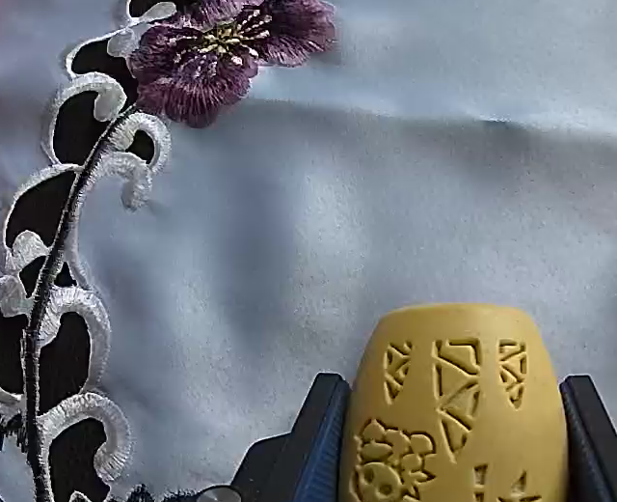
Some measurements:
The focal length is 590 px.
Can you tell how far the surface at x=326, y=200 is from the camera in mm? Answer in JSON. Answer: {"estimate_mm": 140}
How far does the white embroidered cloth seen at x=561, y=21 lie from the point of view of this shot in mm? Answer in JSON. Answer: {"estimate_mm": 151}
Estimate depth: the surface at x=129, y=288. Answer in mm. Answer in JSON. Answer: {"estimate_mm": 139}
